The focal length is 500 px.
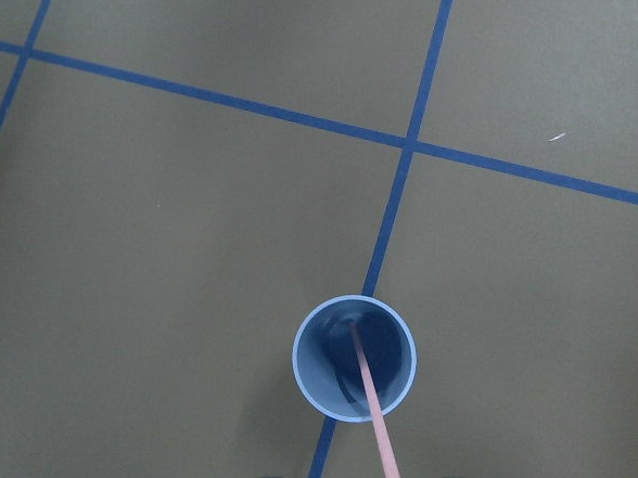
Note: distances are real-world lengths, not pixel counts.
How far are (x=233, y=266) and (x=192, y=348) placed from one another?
0.079 m

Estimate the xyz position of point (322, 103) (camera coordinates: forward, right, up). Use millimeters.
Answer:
(453, 3, 123)

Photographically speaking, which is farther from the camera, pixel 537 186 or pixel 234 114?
pixel 234 114

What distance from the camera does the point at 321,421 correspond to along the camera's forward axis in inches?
16.26

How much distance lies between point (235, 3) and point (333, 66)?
0.118 meters

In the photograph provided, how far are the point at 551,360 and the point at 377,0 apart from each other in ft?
1.145

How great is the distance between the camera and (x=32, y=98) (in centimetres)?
49.2

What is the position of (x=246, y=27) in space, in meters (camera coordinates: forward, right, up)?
(0.473, -0.069, 0.201)

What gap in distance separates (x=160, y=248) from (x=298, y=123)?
16.9 cm

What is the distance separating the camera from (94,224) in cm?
46.3

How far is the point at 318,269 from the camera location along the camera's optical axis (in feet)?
1.415

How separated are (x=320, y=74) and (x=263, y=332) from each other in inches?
9.36

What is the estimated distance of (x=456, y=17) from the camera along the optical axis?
17.69 inches

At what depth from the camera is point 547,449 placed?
38.9cm

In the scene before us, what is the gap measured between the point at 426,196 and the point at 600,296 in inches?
6.23

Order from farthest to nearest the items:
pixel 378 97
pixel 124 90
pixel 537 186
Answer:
pixel 124 90
pixel 378 97
pixel 537 186

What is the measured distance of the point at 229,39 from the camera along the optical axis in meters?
0.474

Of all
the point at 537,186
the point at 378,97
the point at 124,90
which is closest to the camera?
the point at 537,186

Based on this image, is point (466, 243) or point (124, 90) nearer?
point (466, 243)

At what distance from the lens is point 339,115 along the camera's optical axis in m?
0.449

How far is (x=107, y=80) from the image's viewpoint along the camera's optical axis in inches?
19.06

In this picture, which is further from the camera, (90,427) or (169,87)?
(169,87)

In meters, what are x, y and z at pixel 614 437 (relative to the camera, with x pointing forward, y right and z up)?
(0.385, 0.226, -0.152)
